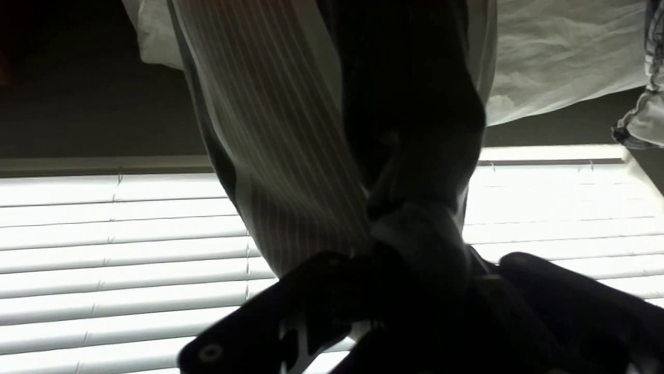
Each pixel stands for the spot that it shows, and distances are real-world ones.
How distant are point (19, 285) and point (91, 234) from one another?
0.135 metres

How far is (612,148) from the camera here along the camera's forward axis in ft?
2.943

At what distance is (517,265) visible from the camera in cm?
11.9

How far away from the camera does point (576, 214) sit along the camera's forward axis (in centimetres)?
84.7

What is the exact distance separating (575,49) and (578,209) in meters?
0.460

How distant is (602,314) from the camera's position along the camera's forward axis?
0.324 feet

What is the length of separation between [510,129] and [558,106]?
0.895 ft

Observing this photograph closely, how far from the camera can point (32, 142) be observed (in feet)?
2.444

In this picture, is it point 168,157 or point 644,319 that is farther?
point 168,157

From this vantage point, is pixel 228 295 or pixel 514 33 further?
pixel 228 295

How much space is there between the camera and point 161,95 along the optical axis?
0.818 meters

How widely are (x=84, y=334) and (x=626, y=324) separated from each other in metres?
0.753

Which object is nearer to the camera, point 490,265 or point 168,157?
point 490,265

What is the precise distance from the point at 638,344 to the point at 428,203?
0.199ft

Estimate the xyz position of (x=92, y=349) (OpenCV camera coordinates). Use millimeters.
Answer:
(-397, 264, 627)

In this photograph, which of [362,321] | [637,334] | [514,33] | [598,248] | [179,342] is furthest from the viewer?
[598,248]

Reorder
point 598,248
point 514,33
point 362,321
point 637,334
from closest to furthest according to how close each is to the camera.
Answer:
point 637,334 → point 362,321 → point 514,33 → point 598,248

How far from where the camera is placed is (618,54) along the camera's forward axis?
0.537 m

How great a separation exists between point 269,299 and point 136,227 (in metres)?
0.694

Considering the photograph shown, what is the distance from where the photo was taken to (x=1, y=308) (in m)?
0.636

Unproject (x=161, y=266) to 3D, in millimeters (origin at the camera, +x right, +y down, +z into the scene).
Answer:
(-310, 137, 684)

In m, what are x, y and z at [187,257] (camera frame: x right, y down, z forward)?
(-0.265, 0.123, 0.689)

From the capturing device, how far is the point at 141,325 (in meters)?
0.646
